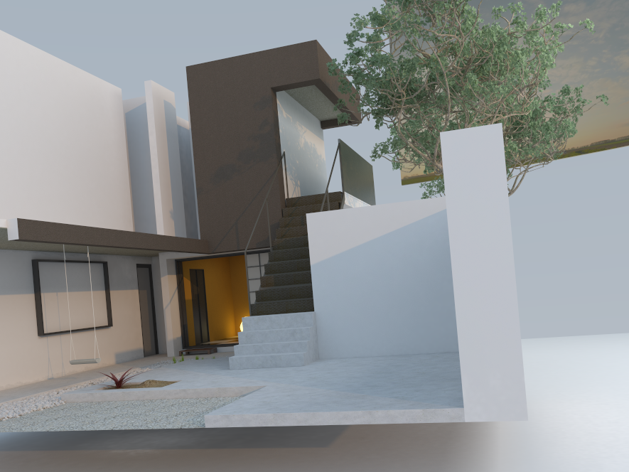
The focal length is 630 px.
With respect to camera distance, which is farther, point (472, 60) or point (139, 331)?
point (139, 331)

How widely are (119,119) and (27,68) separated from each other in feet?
8.82

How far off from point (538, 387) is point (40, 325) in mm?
8166

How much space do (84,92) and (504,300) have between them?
33.6 feet

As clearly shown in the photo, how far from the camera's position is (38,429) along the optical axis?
6231 mm

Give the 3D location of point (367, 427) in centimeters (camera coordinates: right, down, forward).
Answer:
(68, 245, 787)

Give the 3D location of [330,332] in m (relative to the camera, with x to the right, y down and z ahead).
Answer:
(0.24, 1.47, 9.49)

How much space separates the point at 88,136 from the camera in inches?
491

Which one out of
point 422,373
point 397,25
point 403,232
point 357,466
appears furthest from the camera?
point 397,25

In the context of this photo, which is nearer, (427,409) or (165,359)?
(427,409)

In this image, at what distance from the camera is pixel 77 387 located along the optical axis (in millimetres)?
9178

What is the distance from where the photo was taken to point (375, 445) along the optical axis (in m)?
6.95

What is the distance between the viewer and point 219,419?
5591 millimetres

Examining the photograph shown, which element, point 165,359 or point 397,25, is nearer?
point 397,25

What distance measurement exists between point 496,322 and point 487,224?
2.57 ft

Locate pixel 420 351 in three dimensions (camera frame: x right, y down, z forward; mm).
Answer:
(1551, 1689, 9074)

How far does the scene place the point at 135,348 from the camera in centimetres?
1305

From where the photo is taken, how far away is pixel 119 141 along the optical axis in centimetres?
1348

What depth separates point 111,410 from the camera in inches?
277

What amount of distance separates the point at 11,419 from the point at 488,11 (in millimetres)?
20914

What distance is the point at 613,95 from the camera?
20.3 m

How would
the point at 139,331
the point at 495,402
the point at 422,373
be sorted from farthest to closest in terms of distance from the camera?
the point at 139,331
the point at 422,373
the point at 495,402

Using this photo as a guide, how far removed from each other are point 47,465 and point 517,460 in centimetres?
537
